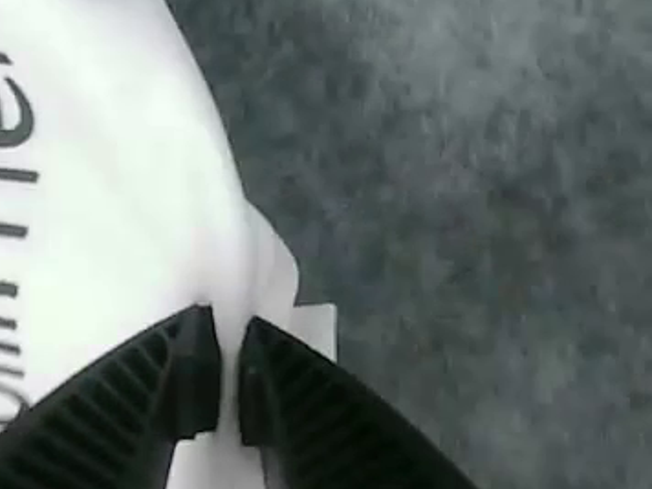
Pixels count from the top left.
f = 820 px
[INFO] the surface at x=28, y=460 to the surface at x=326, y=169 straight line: 8.7 centimetres
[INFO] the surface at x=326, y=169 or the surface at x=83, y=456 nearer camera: the surface at x=83, y=456
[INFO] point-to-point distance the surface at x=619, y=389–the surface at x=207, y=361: 10.6 centimetres
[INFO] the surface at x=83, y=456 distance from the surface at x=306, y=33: 9.1 centimetres
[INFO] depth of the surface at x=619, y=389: 18.8 centimetres
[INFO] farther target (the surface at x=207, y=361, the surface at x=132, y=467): the surface at x=207, y=361
